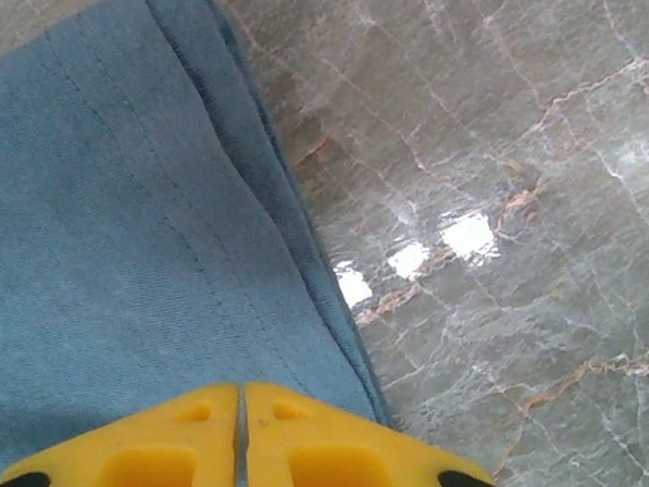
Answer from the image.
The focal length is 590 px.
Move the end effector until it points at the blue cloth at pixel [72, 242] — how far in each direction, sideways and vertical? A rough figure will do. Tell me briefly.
0.03 meters left and 0.01 meters up, roughly.
